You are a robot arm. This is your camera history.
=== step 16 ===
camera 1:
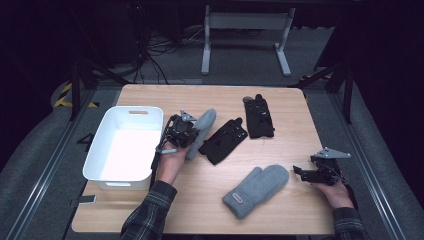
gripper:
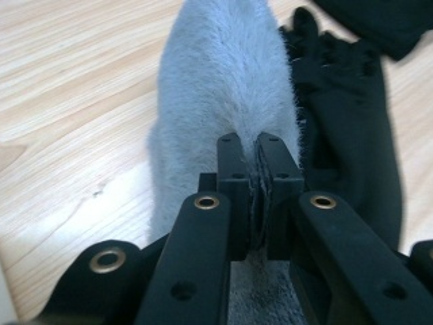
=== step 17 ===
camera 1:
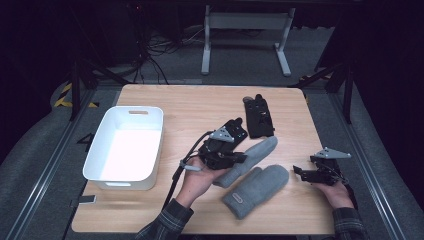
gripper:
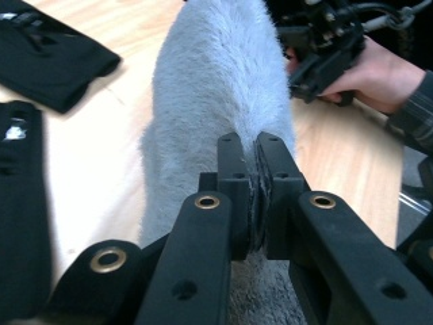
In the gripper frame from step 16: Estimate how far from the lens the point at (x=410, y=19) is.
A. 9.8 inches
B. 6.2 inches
A
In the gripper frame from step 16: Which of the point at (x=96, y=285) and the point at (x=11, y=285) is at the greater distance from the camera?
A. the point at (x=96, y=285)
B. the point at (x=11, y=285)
B
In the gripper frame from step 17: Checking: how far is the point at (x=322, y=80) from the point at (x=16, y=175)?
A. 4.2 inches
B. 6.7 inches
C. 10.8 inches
C
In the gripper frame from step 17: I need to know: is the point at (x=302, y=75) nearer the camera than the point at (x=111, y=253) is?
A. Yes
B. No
B
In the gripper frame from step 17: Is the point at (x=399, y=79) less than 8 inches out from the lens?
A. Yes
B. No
B
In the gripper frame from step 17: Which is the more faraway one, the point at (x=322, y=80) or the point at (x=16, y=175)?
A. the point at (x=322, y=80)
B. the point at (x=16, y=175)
A
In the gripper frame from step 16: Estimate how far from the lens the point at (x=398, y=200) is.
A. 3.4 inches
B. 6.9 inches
B
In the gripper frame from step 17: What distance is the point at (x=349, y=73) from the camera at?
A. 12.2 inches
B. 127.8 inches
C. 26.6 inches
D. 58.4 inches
A
